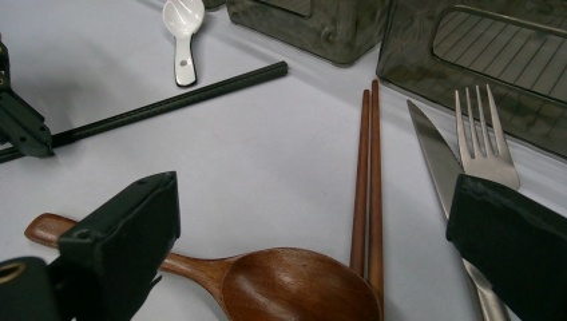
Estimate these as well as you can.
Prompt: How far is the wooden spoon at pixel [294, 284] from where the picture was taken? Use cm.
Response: 13 centimetres

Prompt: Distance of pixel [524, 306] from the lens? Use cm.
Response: 7 centimetres

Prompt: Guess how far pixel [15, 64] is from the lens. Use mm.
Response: 289 millimetres

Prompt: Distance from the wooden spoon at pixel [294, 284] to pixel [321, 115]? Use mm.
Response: 113 millimetres

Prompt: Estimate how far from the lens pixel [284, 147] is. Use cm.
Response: 18 centimetres

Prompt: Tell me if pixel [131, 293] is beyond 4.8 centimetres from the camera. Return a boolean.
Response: true

